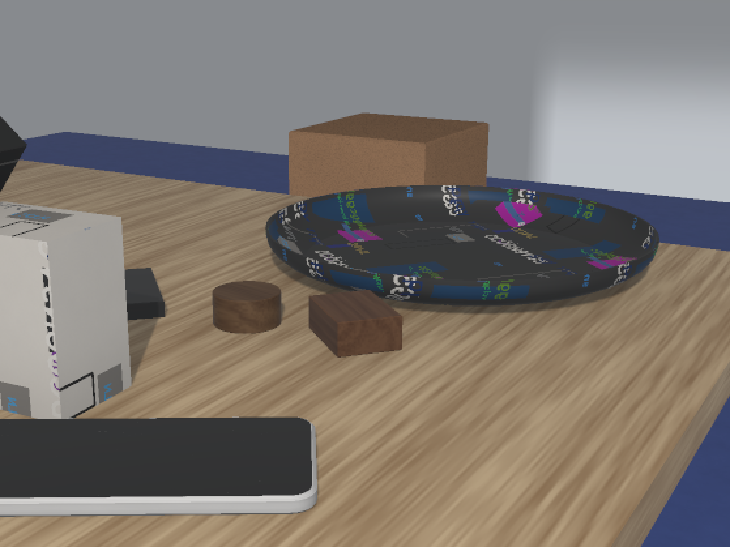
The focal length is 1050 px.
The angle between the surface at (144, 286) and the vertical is 90 deg.
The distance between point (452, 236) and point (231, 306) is 254 millimetres.
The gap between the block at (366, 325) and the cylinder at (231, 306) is 18 millimetres.
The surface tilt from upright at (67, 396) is 0 deg.
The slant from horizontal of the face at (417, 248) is 0 deg.
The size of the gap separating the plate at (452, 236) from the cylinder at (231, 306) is 32 millimetres.
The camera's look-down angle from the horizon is 17 deg.
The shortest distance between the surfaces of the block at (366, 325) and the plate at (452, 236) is 6 millimetres.
